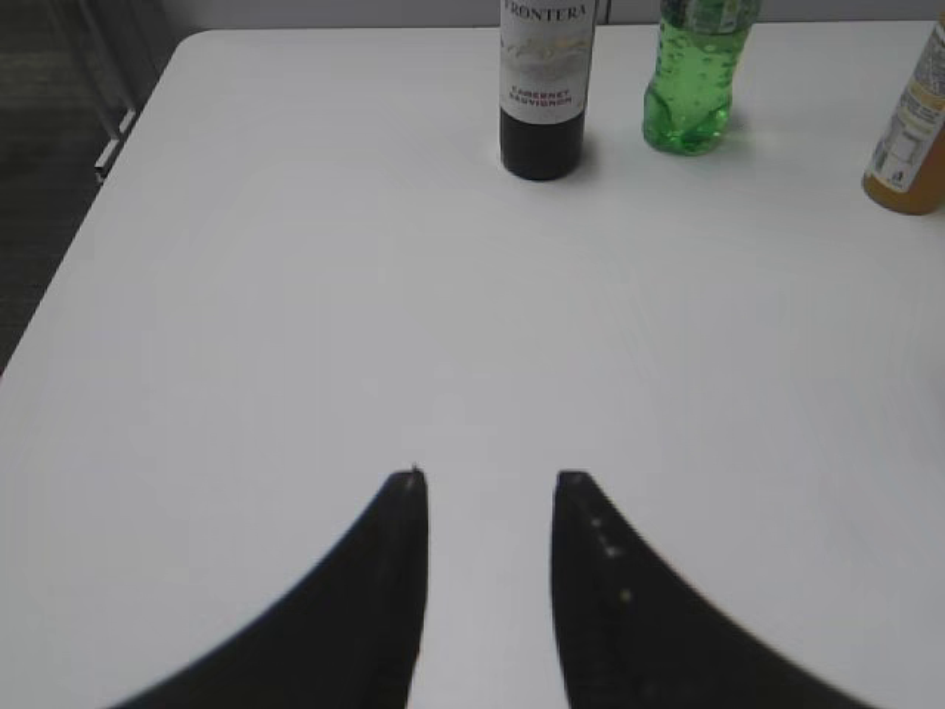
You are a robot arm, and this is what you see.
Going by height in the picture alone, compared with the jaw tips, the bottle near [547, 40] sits higher.
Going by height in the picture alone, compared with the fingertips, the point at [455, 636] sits lower.
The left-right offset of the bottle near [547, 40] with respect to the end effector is 0.041 metres right.
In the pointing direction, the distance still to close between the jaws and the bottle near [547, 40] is 0.413 metres.
